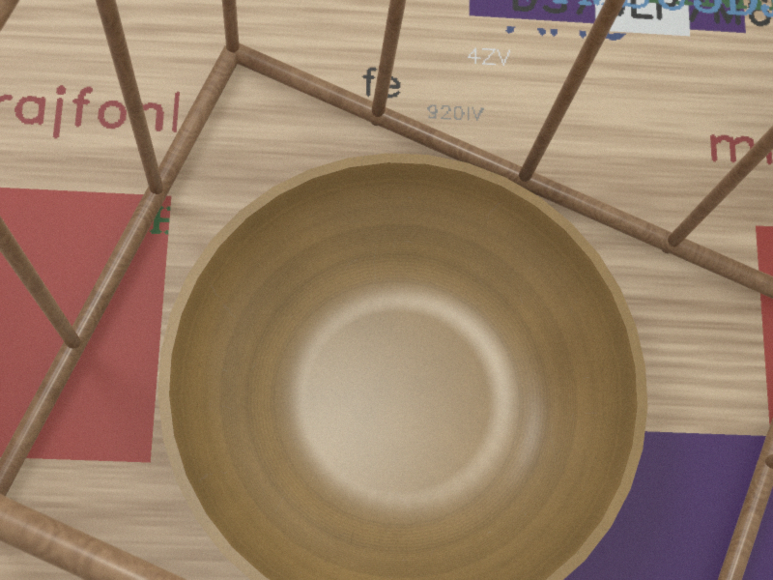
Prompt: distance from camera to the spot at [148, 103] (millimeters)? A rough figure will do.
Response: 381mm

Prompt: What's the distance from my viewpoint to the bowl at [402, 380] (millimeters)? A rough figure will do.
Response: 358mm

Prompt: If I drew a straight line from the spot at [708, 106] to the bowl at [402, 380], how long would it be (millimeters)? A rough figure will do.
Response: 140mm

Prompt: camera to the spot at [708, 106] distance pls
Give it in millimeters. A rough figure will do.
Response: 398mm

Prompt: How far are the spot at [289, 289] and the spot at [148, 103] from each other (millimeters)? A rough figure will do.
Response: 79mm

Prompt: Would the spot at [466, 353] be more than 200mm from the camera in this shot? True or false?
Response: True

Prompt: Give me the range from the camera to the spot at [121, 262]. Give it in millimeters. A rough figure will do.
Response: 359mm

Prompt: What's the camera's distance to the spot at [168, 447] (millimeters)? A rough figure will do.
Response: 321mm

